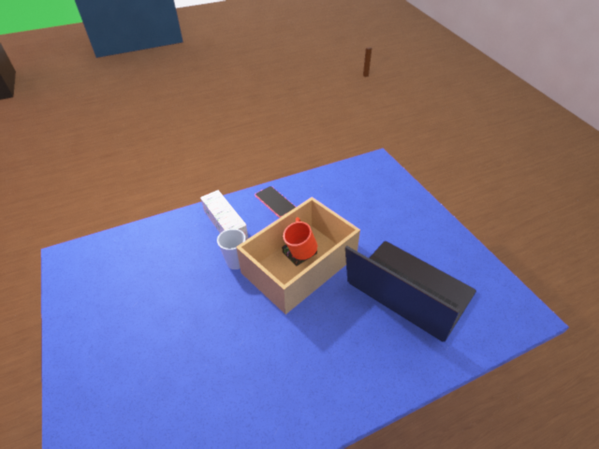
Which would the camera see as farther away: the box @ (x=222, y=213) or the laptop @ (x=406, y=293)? the box
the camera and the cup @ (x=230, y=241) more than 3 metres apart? no
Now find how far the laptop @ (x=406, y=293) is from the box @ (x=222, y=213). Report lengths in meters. about 0.63 metres
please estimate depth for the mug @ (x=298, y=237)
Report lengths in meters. about 1.24 metres
